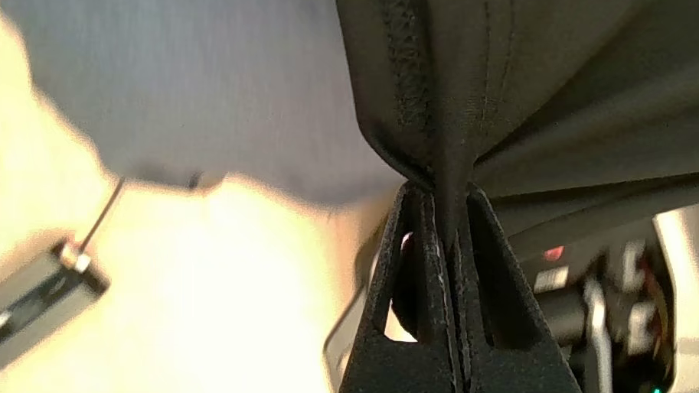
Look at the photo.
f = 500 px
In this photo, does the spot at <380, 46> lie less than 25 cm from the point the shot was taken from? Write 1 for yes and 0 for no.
1
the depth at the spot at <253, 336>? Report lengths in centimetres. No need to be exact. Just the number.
88
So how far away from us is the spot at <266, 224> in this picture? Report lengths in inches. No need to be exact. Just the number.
33
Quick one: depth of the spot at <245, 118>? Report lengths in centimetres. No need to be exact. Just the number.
21
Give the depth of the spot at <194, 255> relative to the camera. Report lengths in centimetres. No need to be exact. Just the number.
84
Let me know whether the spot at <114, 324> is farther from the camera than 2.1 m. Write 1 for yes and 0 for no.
0
